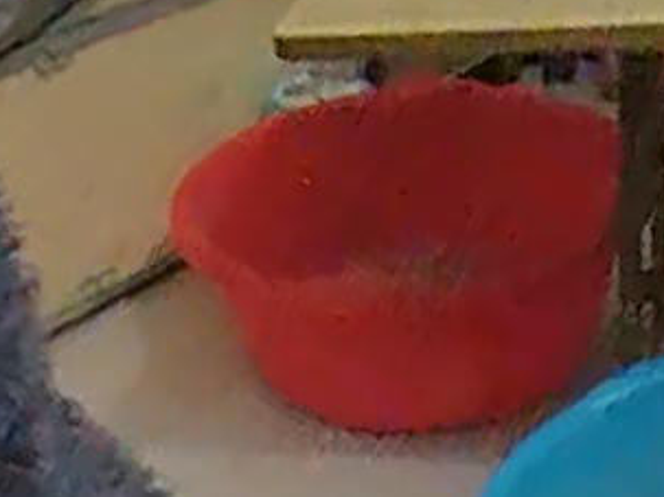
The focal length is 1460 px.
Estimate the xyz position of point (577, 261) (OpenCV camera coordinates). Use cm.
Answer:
(22.6, 1.2, 133.6)

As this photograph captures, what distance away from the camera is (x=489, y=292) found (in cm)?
142.7

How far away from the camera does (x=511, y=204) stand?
55.87 inches

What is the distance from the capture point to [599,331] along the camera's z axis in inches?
54.04

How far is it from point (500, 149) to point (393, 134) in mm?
136

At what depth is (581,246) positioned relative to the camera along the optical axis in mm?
1321

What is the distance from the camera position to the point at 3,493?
254 millimetres

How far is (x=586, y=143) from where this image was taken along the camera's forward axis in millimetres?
1235

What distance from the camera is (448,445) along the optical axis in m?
1.31

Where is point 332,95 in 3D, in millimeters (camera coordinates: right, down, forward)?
(1, -164, 1569)

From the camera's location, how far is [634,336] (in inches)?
52.75

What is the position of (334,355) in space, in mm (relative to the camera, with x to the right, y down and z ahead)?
(3, 105, 1431)

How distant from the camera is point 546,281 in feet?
4.50
